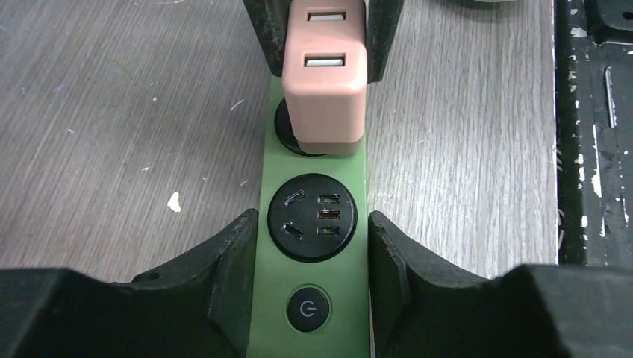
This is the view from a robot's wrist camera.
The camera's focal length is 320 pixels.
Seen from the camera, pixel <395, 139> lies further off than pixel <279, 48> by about 71 mm.
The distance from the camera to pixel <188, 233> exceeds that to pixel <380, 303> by 62 mm.
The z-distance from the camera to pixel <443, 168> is 168 mm.
